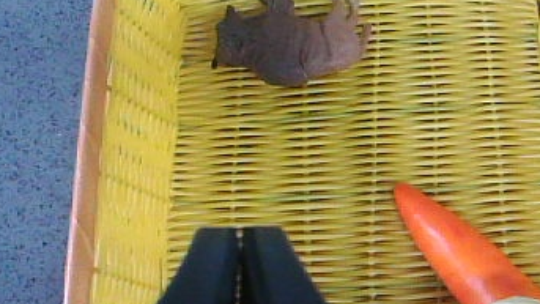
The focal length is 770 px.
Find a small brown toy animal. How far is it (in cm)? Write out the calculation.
Location: (287, 49)
Opposite edges: (218, 32), (369, 36)
Span in the image = sqrt((369 - 218)**2 + (36 - 32)**2) = 151 px
True span ~ 8.8 cm
Distance from the camera = focal length * true span / span in the image = 770 * 8.8 / 151 = 44.9 cm
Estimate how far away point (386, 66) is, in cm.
44.9
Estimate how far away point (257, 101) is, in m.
0.44
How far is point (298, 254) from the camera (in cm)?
40.9
